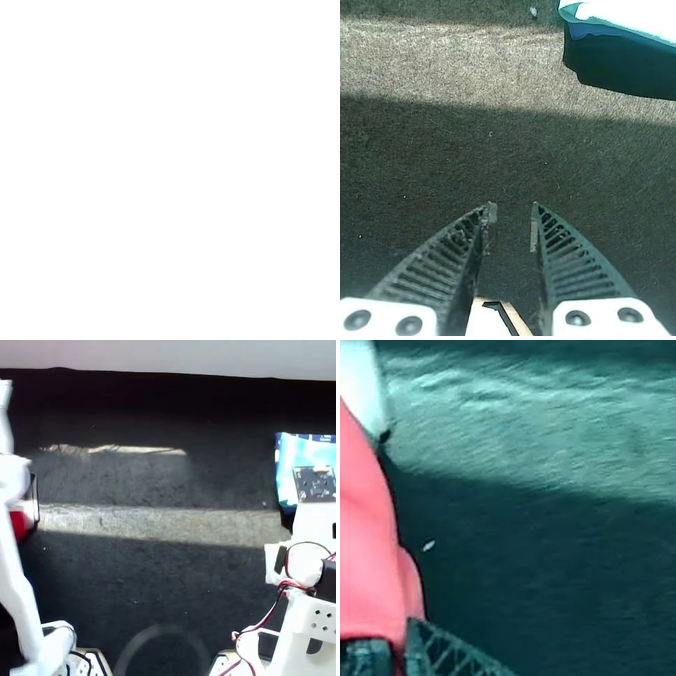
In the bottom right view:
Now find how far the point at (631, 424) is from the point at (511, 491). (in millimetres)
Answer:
54
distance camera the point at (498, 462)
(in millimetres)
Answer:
282
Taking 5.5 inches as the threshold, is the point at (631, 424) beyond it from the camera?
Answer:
Yes
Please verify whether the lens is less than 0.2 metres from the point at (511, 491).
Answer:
No
